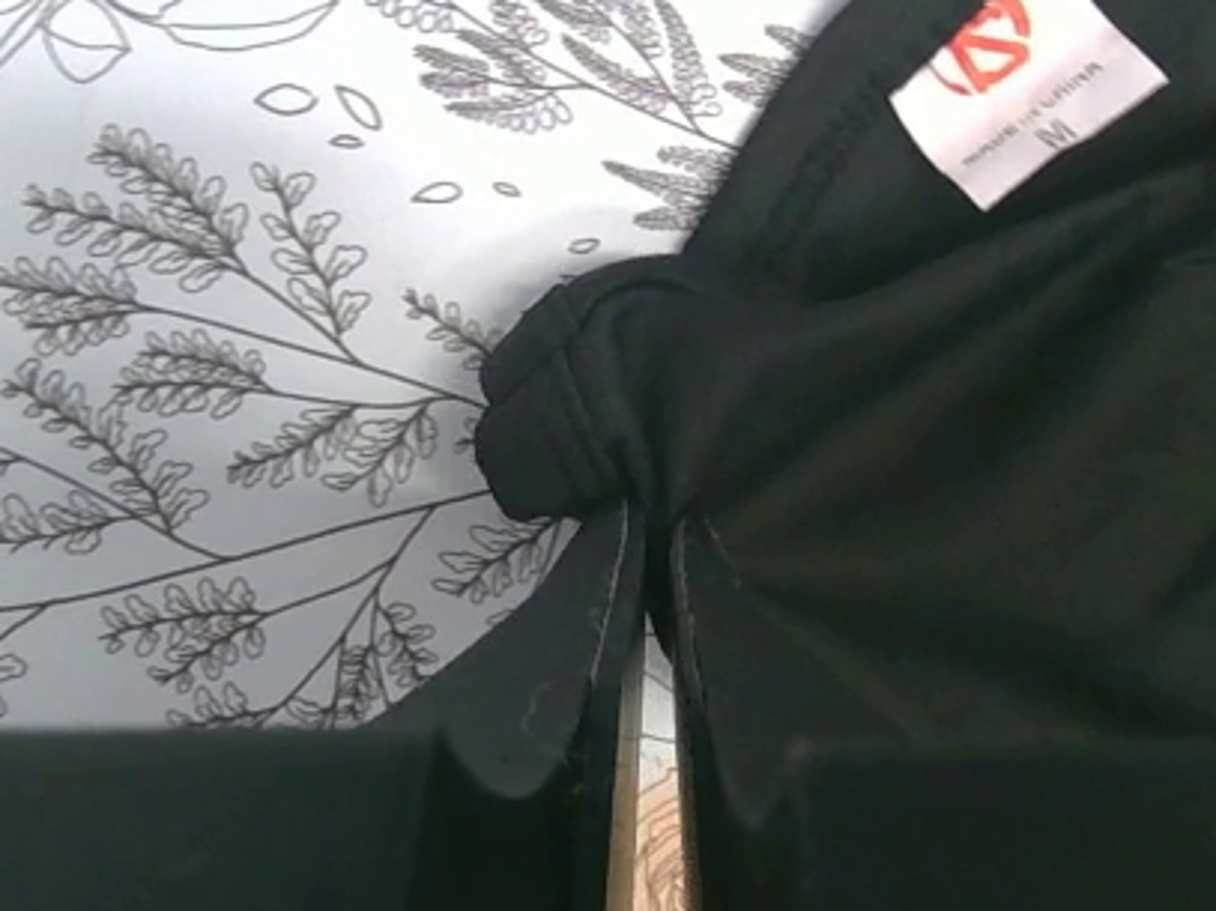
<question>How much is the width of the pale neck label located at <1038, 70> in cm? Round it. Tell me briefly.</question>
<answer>About 3 centimeters across.</answer>
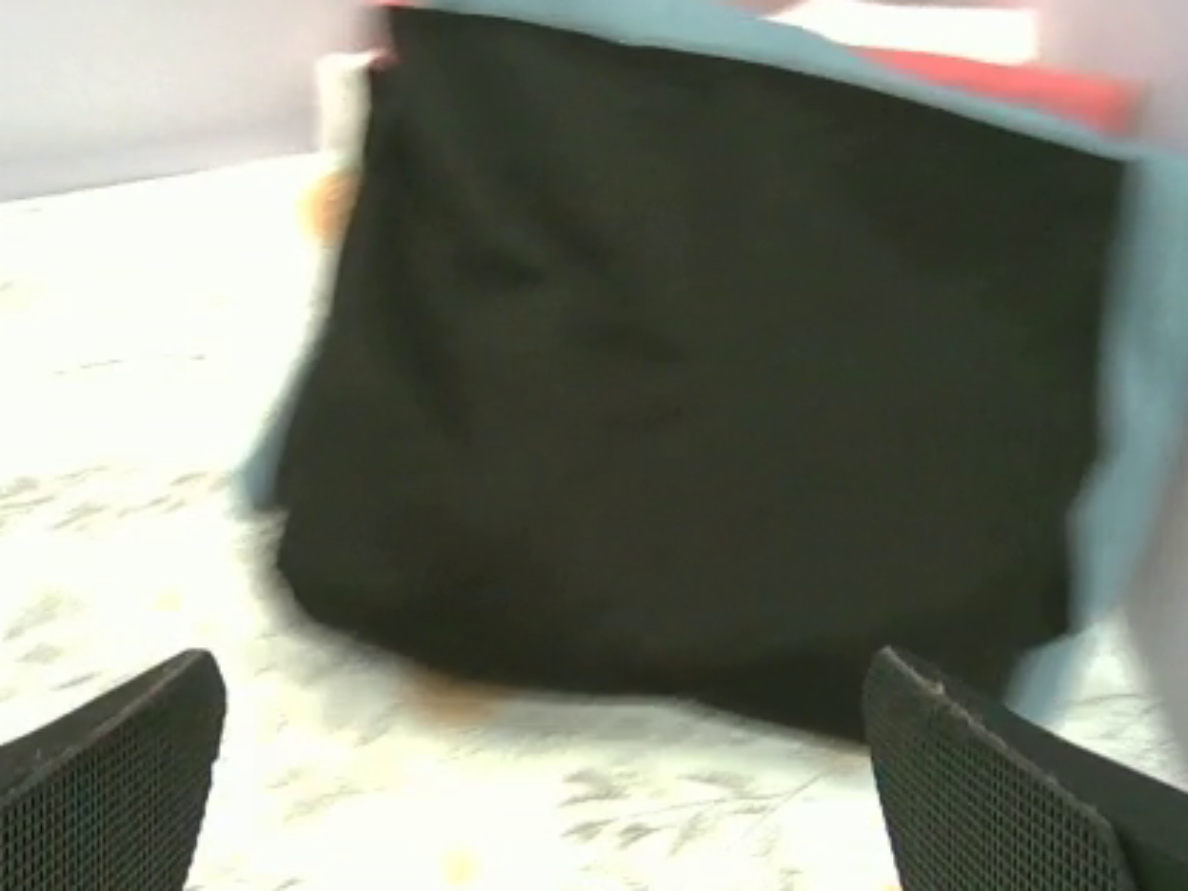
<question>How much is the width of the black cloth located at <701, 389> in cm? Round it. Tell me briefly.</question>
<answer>About 24 centimeters across.</answer>
